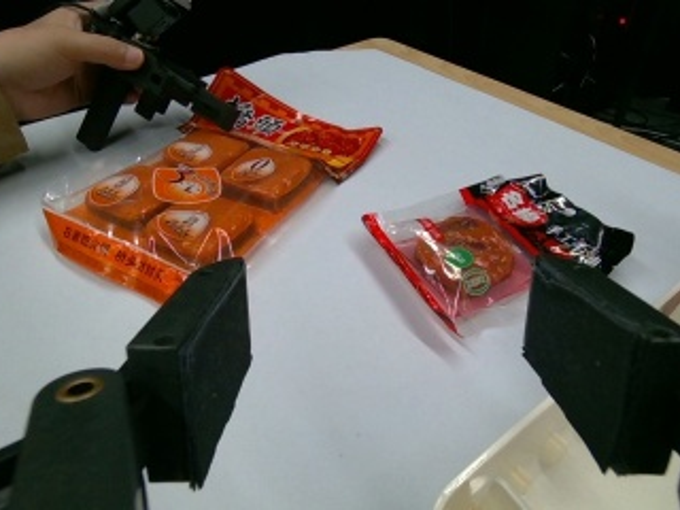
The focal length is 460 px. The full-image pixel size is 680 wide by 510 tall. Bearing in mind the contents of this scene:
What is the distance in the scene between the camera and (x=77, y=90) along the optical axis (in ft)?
1.40

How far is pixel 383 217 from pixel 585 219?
0.464ft

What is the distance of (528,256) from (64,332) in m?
0.30

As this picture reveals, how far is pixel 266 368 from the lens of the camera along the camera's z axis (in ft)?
0.85

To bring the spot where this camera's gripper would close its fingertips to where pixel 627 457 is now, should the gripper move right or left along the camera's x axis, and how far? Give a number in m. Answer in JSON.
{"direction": "right", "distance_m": 0.033}

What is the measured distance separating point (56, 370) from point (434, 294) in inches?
8.84

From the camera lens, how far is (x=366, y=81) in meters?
0.55

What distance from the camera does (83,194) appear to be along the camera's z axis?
34.7 centimetres

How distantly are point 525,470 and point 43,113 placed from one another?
0.46 m

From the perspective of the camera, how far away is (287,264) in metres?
0.32

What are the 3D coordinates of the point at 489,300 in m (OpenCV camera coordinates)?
(0.092, 0.028, 0.281)

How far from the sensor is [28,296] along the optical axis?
0.31 meters

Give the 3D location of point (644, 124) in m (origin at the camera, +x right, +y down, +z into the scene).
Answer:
(1.172, -0.503, 1.736)

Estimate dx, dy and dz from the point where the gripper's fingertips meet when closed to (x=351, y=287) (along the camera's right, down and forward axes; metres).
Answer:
(-0.003, 0.015, 0.191)

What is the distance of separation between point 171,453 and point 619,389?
0.223 feet

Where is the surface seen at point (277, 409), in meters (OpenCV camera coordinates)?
(-0.033, 0.081, 0.242)

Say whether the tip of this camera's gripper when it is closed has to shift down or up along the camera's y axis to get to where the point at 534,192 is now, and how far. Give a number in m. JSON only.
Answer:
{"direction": "up", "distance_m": 0.054}

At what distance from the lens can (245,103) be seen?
47.8 cm

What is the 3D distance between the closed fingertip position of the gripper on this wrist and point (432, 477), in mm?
143

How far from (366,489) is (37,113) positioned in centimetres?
41.7

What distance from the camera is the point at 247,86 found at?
483mm

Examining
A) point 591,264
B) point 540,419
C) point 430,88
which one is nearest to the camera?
point 540,419

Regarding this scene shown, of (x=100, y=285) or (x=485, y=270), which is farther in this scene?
(x=100, y=285)

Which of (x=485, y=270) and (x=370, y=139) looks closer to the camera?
(x=485, y=270)

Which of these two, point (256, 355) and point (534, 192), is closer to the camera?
point (256, 355)

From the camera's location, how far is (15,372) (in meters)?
0.27

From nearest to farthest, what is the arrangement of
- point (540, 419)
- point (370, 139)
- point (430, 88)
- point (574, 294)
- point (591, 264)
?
point (574, 294)
point (540, 419)
point (591, 264)
point (370, 139)
point (430, 88)
